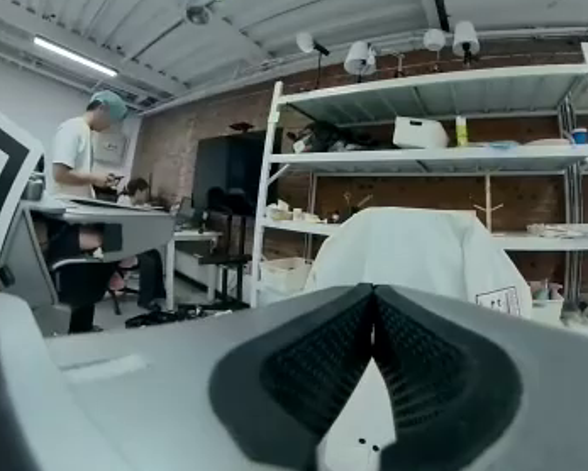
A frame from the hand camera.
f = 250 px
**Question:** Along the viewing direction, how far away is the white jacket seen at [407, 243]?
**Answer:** 0.52 m

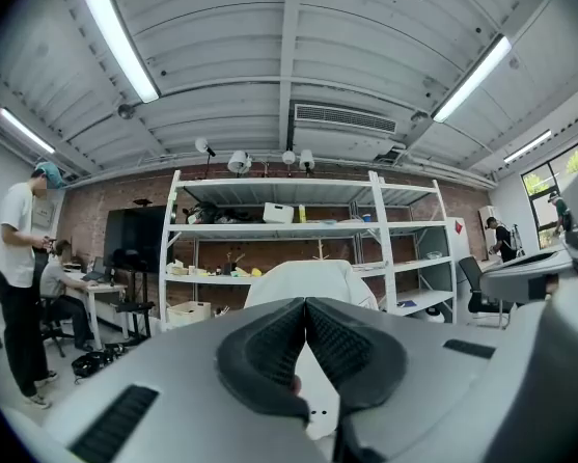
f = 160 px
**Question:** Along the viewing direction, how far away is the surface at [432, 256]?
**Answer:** 1.35 m

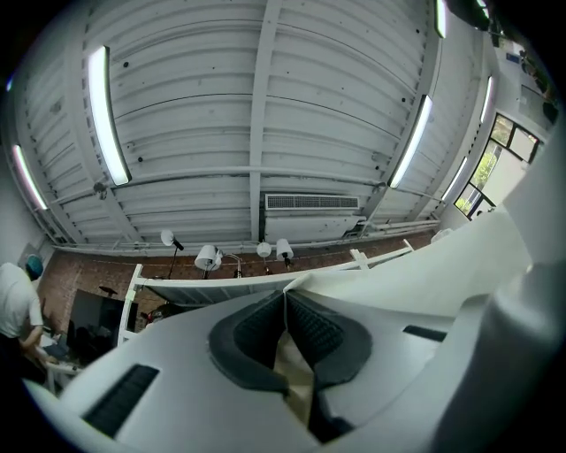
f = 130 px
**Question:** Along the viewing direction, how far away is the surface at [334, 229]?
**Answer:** 1.83 m

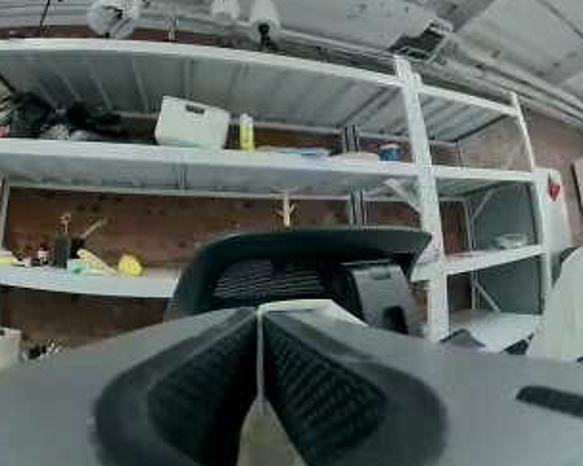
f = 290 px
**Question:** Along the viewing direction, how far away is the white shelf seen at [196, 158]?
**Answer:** 0.86 m

